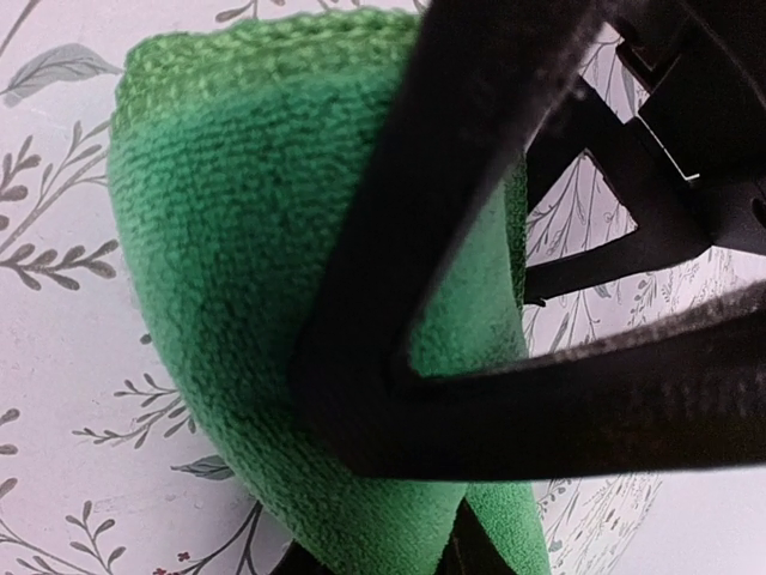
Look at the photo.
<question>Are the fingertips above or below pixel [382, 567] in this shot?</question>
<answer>Above</answer>
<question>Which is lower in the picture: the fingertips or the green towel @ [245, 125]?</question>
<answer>The fingertips</answer>
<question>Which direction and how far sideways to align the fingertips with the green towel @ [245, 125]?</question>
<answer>Left by 18mm</answer>
